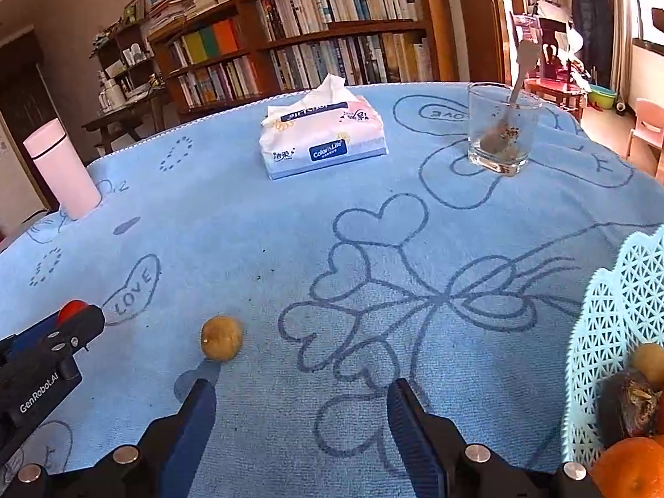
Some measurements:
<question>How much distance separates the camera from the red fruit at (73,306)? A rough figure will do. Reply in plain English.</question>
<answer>From the viewpoint of this photo, the red fruit at (73,306) is 19cm away.</answer>
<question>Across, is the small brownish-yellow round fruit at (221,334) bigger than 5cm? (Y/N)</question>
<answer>N</answer>
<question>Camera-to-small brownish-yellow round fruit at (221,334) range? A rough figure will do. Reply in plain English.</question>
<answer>From the look of it, the small brownish-yellow round fruit at (221,334) is 20cm from the camera.</answer>
